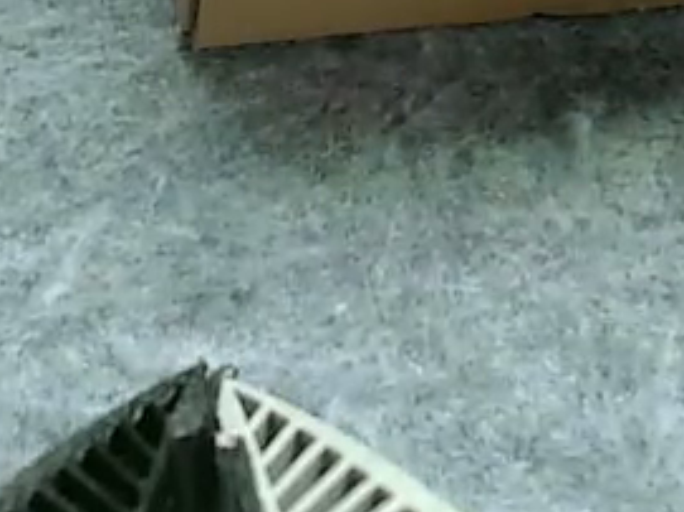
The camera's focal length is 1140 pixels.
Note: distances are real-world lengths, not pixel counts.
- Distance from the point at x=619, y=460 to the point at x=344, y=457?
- Roughly 8.3 cm in a straight line.
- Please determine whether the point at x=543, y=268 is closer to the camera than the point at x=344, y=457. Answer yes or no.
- no
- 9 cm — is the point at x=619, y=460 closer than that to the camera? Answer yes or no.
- no
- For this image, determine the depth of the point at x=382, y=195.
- That's 19.3 cm.
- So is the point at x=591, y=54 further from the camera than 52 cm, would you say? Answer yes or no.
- no
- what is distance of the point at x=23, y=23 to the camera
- Somewhere near 19.6 cm.
